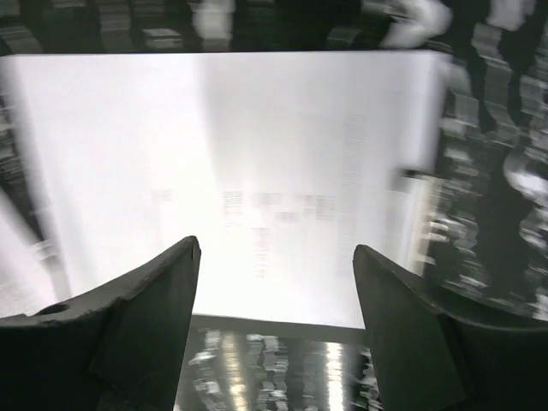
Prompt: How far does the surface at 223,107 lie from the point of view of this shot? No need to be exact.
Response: 23 cm

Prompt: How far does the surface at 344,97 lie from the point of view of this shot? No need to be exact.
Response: 22 cm

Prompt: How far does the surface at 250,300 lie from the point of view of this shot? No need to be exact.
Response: 29 cm

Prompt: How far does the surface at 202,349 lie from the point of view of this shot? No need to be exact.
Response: 31 cm

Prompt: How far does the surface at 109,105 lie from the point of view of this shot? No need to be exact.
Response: 24 cm

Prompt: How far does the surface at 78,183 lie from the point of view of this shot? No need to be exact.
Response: 27 cm

